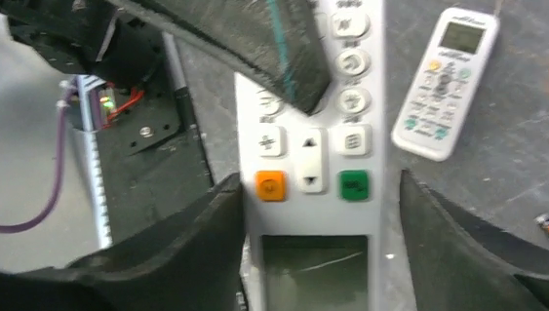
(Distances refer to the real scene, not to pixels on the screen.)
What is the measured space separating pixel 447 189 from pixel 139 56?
0.324m

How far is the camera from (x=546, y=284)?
46 millimetres

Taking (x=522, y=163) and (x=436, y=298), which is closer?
(x=436, y=298)

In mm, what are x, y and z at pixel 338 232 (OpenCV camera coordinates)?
(21, 24, 134)

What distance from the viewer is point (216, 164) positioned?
415 millimetres

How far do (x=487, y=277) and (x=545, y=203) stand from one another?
0.926 feet

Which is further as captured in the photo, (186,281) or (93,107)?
(93,107)

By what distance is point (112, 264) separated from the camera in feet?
0.246

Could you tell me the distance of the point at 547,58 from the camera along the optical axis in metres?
0.315

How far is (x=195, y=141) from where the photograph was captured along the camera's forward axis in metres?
0.428

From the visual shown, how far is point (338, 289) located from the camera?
138mm

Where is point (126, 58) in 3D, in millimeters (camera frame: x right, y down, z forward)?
(-144, -96, 430)

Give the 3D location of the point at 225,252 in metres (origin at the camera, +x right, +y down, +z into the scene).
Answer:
(-0.012, 0.026, 0.116)

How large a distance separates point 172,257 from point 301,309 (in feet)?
0.248

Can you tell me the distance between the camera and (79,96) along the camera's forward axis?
51.1cm

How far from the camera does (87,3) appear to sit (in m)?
0.364

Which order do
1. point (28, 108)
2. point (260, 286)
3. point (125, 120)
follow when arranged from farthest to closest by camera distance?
point (28, 108) → point (125, 120) → point (260, 286)

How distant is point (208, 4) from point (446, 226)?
8.7 centimetres

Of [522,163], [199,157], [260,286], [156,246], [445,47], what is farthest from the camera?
[199,157]

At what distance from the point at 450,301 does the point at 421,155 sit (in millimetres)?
266

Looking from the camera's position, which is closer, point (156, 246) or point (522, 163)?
point (156, 246)

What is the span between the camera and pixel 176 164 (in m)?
0.429

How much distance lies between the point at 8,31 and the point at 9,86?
0.239 meters
